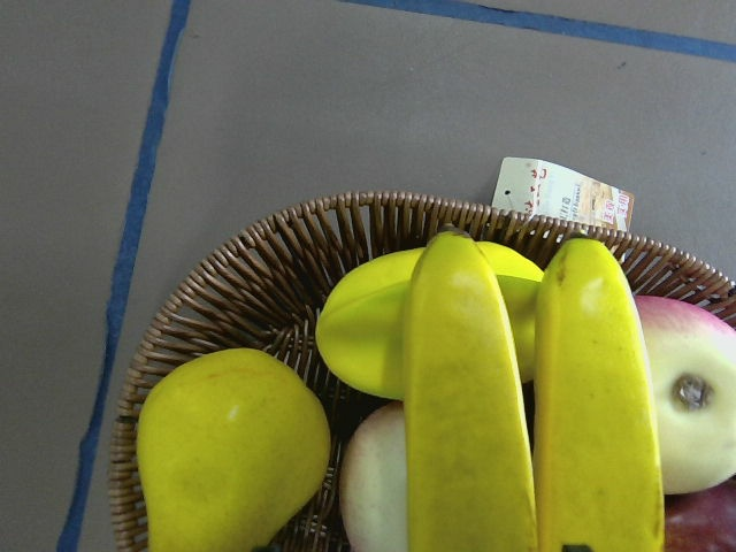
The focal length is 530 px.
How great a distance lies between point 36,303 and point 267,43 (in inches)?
7.15

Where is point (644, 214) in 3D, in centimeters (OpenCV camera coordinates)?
(14.6, -3.2, 28.3)

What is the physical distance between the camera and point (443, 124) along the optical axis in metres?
0.285

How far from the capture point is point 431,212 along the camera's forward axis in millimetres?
234

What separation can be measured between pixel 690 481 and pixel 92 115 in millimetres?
323

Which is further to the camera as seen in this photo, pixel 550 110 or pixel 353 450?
pixel 550 110

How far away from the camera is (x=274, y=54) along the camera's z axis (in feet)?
0.942

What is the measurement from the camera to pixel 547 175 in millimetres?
275

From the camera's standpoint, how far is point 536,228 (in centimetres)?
23.6

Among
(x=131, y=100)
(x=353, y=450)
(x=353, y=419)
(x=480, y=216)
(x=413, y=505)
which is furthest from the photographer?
(x=131, y=100)

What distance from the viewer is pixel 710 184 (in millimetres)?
285

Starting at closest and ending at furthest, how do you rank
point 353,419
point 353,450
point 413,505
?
point 413,505 < point 353,450 < point 353,419

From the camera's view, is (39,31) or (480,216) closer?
(480,216)

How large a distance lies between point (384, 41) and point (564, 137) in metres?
0.110

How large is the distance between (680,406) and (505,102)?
17.4 cm

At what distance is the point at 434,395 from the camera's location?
0.529 feet

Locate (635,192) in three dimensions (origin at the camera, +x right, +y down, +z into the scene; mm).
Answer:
(142, -44, 284)

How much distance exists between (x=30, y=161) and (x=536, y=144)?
0.268 m

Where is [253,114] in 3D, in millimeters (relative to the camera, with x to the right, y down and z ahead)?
(-62, -85, 283)

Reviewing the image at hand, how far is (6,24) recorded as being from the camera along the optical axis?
11.24 inches

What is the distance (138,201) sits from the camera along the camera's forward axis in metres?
0.277

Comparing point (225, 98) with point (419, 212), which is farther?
point (225, 98)

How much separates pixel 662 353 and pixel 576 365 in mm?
49
